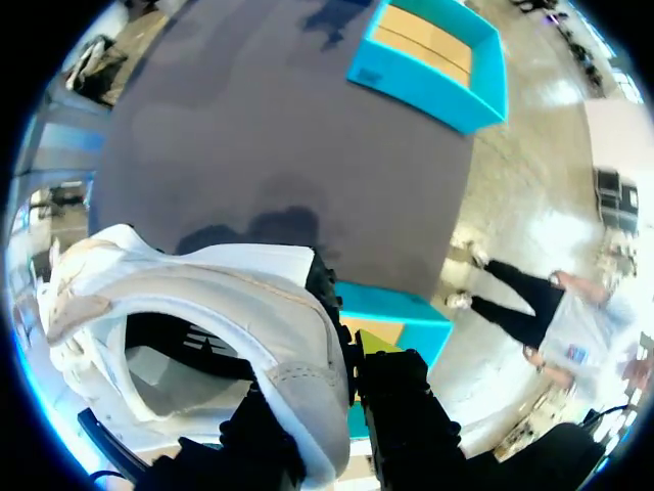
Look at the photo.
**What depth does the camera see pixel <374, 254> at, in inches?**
16.9 inches

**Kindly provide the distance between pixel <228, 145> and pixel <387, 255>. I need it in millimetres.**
386 millimetres

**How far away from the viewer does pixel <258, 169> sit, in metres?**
0.353 metres

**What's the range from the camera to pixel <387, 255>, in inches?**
17.1 inches

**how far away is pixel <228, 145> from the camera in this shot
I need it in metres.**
0.331 metres

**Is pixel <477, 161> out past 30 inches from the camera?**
Yes

